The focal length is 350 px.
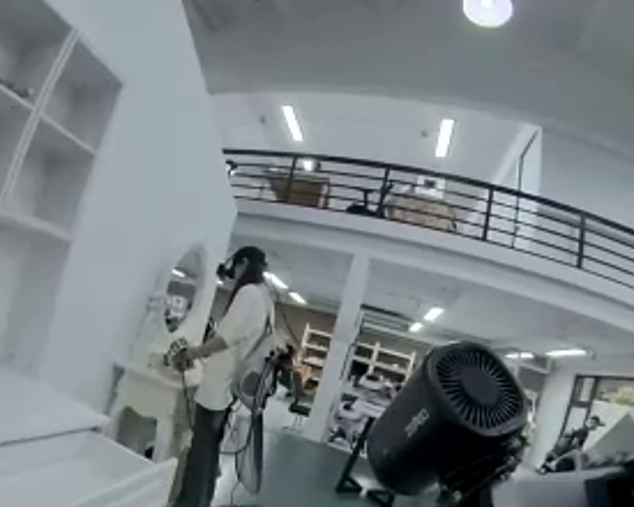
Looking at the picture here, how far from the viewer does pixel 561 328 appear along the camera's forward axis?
16.844 feet

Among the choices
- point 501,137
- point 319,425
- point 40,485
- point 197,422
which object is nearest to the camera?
point 40,485

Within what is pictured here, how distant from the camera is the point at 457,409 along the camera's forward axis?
0.609 ft

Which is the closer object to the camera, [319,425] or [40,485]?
[40,485]

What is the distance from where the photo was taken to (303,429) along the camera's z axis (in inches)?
160.82

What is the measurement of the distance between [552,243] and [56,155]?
5.286 metres

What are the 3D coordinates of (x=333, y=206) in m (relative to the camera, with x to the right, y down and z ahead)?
(0.240, -0.691, 5.241)

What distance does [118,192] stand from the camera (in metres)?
1.533

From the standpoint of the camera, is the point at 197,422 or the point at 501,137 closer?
the point at 197,422

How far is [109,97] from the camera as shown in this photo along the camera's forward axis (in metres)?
1.169

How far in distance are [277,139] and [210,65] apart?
1.741 meters

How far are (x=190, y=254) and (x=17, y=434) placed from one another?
1.843 meters

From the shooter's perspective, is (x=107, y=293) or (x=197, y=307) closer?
(x=107, y=293)

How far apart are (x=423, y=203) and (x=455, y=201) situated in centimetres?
43.8

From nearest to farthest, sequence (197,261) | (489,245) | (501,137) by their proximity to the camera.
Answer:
(197,261)
(489,245)
(501,137)

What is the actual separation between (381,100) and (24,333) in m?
5.834

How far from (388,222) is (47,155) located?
3.968 metres

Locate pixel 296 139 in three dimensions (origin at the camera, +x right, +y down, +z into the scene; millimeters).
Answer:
(-328, -2055, 6349)

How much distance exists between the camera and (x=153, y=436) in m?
1.638

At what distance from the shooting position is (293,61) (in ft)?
16.731

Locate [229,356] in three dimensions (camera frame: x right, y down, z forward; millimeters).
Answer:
(-397, 469, 1518)

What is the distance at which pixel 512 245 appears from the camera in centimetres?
450.8

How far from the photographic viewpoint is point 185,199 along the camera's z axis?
7.026 ft
